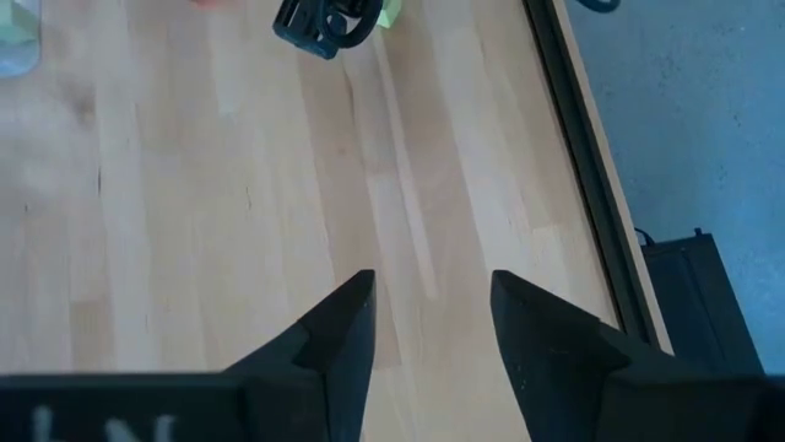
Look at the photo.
Would the black frame rail seen at 633,314 remain out ahead of the end effector after it moves 10 cm forward? Yes or no?

yes

The black frame rail seen at 633,314 sideways from the fingers: how far in cm? No need to be exact.

20 cm right

Figure out if the end effector must move up or down in its own image frame to point at the black frame rail seen at 633,314.

down

